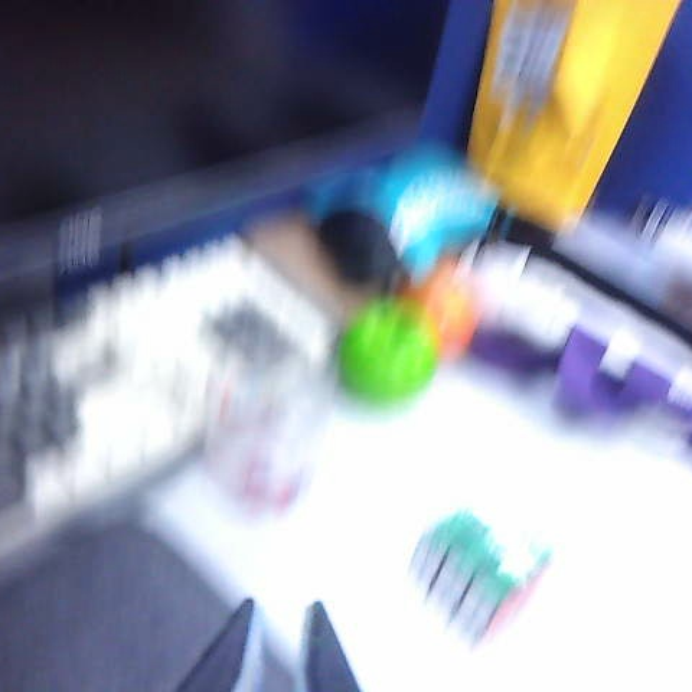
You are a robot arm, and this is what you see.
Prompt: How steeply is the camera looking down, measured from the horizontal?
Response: 39°

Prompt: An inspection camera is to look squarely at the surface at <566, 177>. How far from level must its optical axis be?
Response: 1°

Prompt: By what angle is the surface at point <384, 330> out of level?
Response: 12°

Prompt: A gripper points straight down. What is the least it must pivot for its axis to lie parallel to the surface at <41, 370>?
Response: 77°

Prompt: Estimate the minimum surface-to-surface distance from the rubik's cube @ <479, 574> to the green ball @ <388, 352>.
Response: 0.12 m

